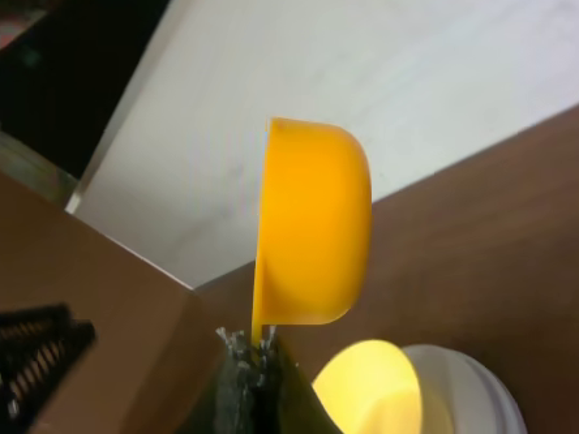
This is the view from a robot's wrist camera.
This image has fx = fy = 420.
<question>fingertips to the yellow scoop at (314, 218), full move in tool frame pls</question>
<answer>0.013 m to the right, then 0.023 m up, then 0.021 m forward</answer>
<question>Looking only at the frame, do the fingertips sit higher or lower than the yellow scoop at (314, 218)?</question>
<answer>lower</answer>
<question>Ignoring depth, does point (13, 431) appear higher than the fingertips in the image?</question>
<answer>nope</answer>
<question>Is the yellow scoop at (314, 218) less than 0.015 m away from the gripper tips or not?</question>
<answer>nope</answer>
